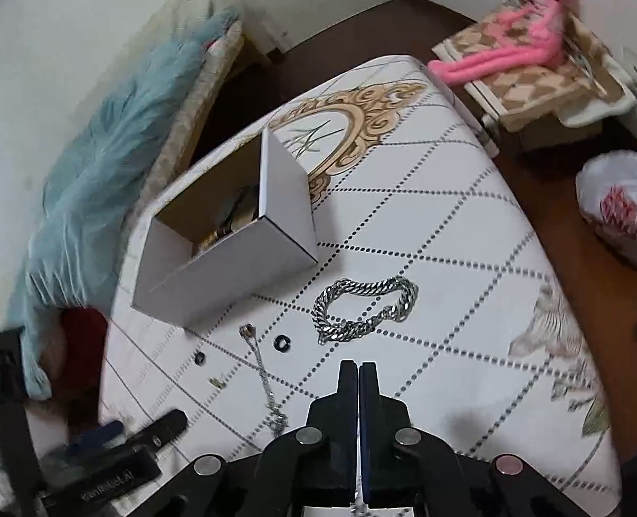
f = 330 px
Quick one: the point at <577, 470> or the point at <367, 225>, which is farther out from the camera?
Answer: point at <367, 225>
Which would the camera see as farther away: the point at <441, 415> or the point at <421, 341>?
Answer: point at <421, 341>
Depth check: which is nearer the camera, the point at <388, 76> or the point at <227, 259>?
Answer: point at <227, 259>
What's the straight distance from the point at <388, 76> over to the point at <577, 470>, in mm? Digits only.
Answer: 434
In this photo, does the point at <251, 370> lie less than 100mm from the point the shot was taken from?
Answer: Nope.
